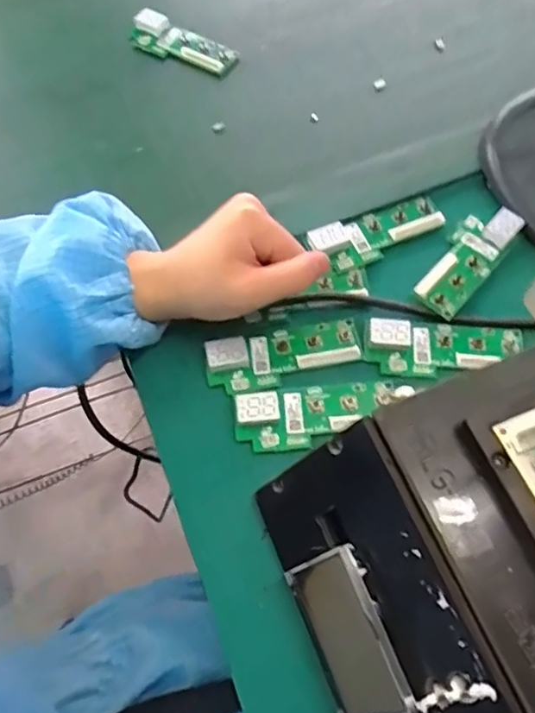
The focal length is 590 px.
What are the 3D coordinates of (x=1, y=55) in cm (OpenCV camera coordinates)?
(-22.8, -25.8, 48.4)

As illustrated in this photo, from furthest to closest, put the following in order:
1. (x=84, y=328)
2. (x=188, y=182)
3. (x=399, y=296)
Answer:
(x=188, y=182) > (x=399, y=296) > (x=84, y=328)

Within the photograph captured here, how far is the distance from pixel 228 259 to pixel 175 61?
0.270m

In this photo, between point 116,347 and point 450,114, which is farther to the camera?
point 450,114

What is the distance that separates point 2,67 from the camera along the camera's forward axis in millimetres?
475

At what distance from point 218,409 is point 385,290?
0.457ft

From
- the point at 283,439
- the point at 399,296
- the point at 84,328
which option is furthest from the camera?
the point at 399,296

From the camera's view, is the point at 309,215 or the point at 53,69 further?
the point at 53,69

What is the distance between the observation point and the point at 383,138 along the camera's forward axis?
46.1cm

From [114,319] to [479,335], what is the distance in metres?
0.233

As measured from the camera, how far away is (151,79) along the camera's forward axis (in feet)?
1.636

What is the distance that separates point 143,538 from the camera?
0.934m

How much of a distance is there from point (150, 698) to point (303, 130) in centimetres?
43.0

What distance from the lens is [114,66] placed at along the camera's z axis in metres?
0.495

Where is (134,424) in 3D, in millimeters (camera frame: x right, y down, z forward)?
(-178, 90, 778)

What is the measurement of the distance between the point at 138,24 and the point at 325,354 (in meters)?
0.357

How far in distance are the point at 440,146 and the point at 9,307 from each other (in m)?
0.337

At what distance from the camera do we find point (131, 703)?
1.321 ft

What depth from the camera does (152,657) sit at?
0.421m

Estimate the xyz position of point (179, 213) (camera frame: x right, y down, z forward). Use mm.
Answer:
(-69, -112, 454)

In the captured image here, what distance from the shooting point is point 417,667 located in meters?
0.266

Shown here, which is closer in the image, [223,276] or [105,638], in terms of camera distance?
[223,276]

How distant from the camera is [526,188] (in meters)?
0.427
